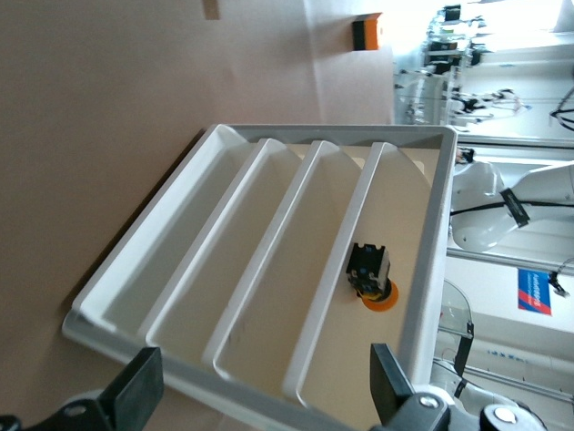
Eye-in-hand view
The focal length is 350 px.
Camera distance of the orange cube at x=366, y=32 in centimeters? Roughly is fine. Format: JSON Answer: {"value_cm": 88}
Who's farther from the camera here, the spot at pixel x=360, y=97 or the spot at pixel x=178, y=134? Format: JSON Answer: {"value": "spot at pixel x=360, y=97"}
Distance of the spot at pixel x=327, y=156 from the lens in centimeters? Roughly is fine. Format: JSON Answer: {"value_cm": 39}
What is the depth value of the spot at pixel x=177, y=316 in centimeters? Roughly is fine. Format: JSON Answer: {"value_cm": 30}
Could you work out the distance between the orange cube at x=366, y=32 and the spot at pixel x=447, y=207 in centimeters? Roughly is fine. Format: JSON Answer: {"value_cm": 75}
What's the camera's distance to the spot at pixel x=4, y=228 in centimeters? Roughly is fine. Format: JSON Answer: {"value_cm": 26}
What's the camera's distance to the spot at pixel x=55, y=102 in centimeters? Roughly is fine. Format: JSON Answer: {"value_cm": 28}
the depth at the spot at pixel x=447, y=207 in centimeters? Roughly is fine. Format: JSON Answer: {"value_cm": 28}
